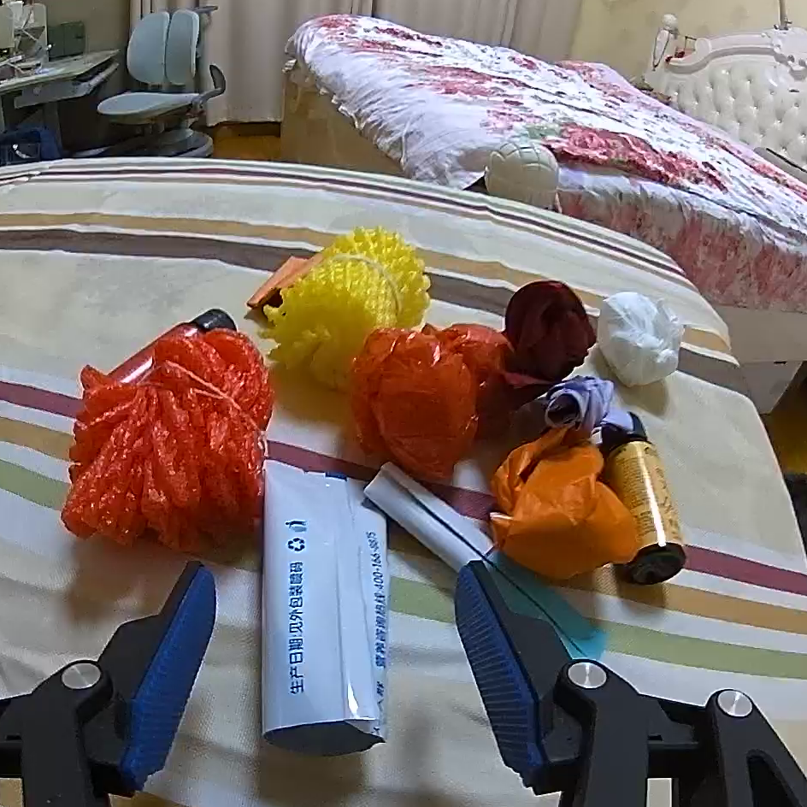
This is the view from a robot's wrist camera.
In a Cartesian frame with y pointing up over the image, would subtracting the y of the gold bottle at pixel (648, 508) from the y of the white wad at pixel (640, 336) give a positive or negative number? positive
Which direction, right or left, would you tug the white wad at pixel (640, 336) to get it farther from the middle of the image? right
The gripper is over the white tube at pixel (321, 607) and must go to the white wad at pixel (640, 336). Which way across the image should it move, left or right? right
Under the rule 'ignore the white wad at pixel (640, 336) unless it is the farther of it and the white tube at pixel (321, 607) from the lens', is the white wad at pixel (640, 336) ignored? no
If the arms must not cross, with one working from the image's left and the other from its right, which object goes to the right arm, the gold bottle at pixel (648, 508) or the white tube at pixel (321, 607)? the gold bottle
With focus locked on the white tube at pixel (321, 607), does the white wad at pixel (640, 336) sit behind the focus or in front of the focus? behind the focus
